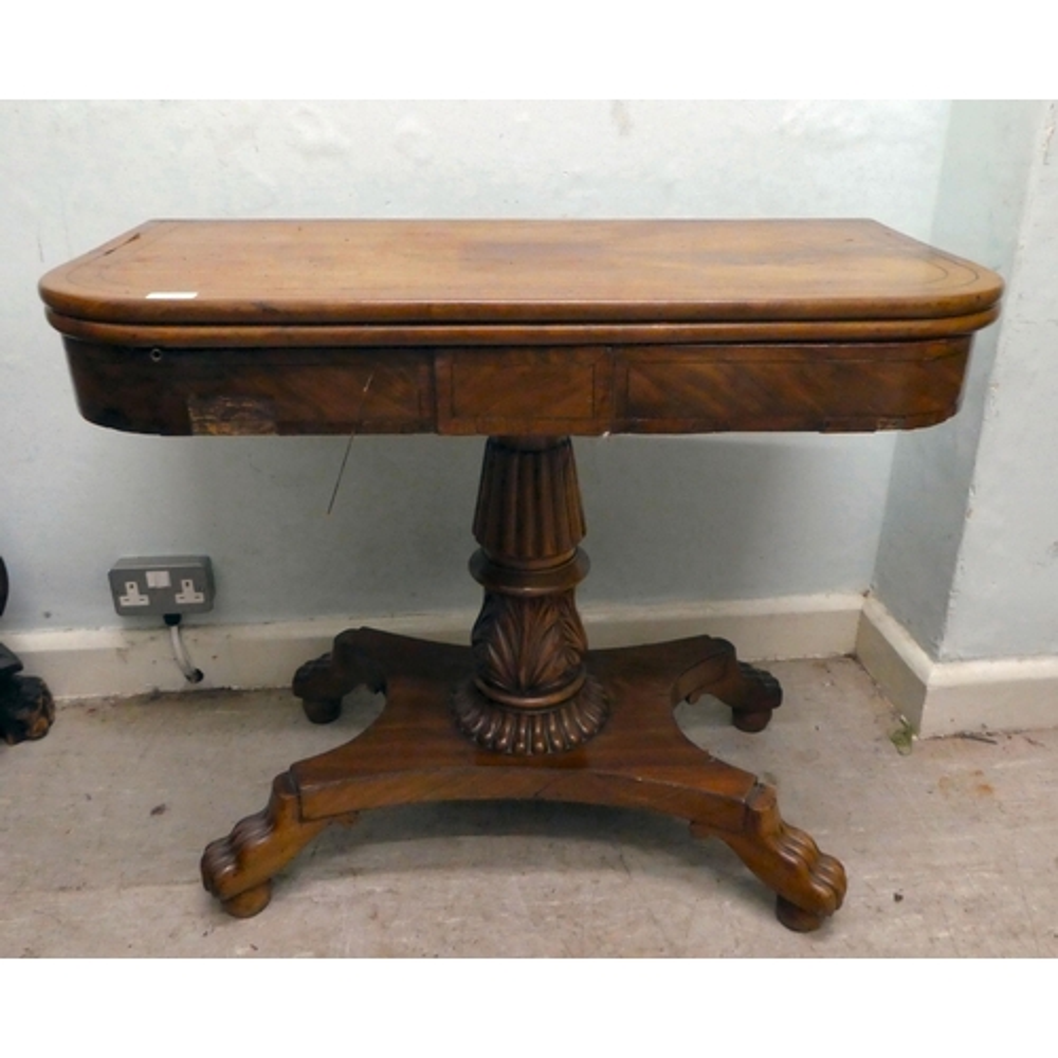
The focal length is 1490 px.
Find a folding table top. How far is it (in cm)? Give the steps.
Pixel: (523, 271)
Opposite edges: (49, 280), (997, 280)
Size in pixels = 997 − 49 = 948 px
Actual size ≈ 86.9 cm
Distance = focal length × actual size / size in pixels = 1490 × 86.9 / 948 = 136.6 cm
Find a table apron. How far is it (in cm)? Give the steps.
Pixel: (521, 386)
Opposite edges: (77, 392), (959, 386)
Size in pixels = √((959 − 77)² + (392 − 386)²) = 882 px
Actual size ≈ 77.7 cm
Distance = focal length × actual size / size in pixels = 1490 × 77.7 / 882 = 131.3 cm
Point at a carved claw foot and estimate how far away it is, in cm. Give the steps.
Pixel: (786, 864)
Opposite edges: (745, 817), (830, 915)
Size in pixels = √((830 − 745)² + (915 − 817)²) = 130 px
Actual size ≈ 13.3 cm
Distance = focal length × actual size / size in pixels = 1490 × 13.3 / 130 = 152.4 cm
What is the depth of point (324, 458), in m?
1.851
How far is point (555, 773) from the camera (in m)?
1.603
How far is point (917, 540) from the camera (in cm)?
188.9
